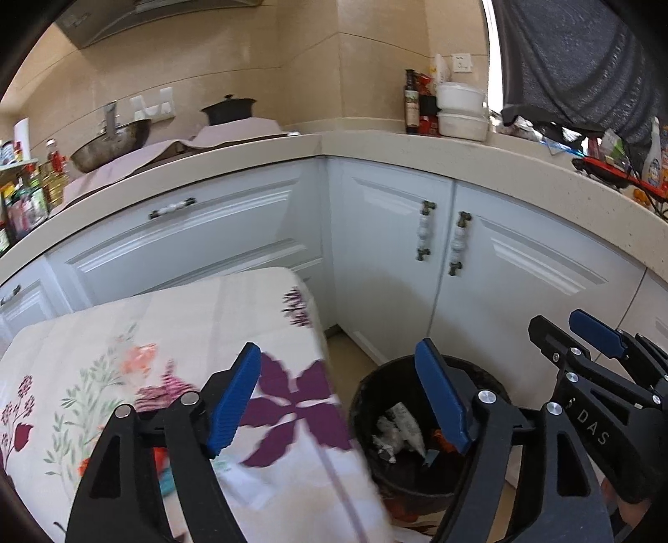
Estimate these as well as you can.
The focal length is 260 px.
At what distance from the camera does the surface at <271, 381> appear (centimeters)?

21.2 cm

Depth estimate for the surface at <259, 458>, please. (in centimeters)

15.0 cm

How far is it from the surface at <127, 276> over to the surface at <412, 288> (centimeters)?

70.1 cm

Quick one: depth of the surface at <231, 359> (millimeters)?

234 mm

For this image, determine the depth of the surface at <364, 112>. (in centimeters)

71.6 cm

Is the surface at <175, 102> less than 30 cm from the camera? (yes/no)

No

